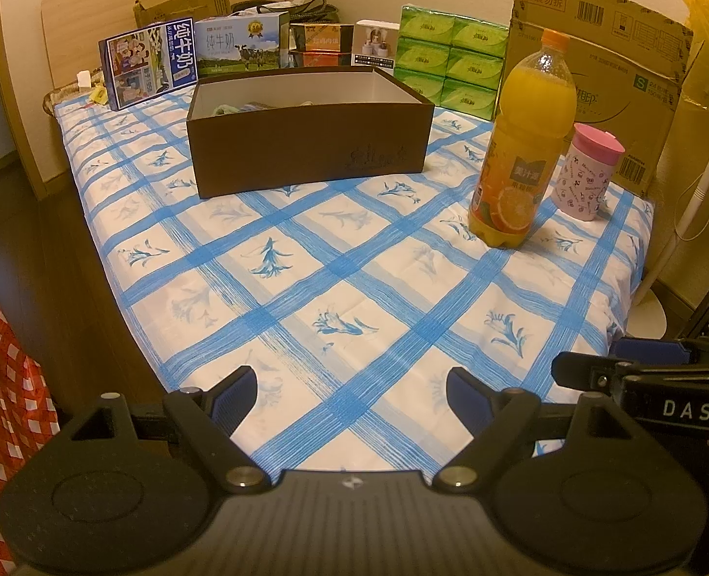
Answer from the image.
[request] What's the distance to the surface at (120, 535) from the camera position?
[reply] Roughly 0.035 m.
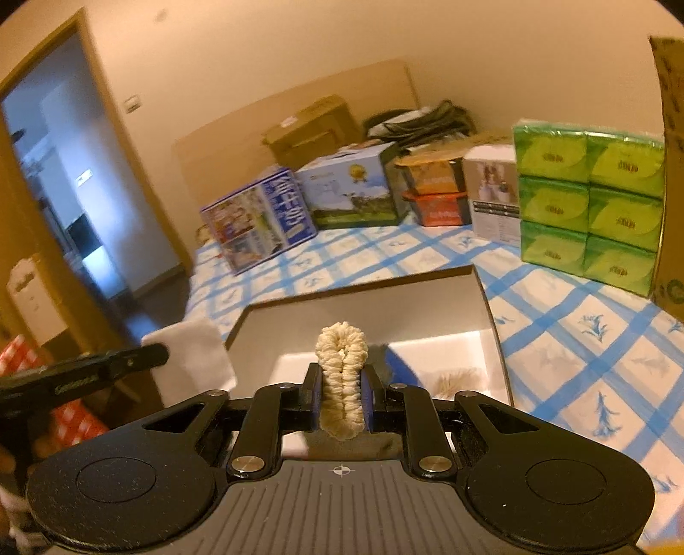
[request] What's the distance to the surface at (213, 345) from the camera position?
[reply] Roughly 0.242 m.
